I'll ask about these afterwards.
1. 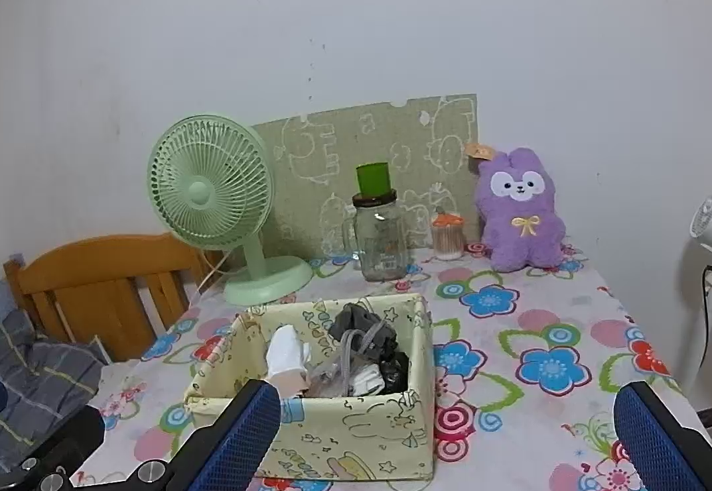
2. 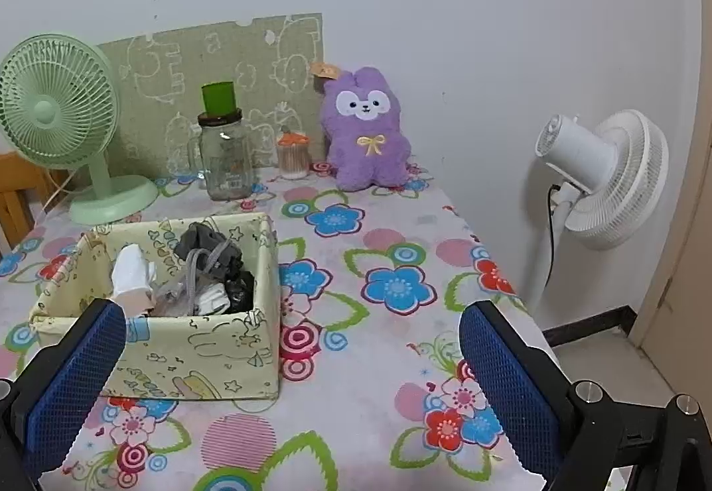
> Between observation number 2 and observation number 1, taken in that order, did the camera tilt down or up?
Up
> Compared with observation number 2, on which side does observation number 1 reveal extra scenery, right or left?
Left
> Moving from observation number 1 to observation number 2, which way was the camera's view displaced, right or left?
Right
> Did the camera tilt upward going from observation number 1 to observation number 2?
No
